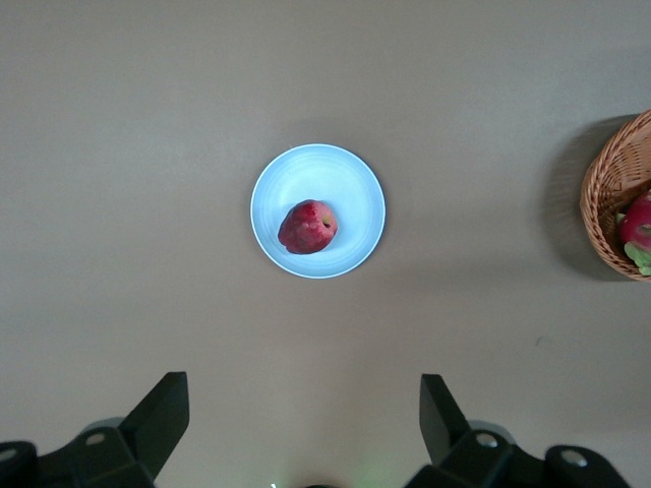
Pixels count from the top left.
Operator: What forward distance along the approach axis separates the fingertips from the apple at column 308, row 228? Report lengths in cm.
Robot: 38.6 cm
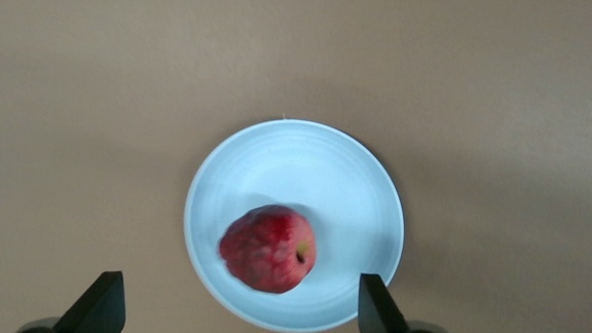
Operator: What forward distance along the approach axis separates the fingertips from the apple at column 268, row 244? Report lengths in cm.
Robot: 16.0 cm
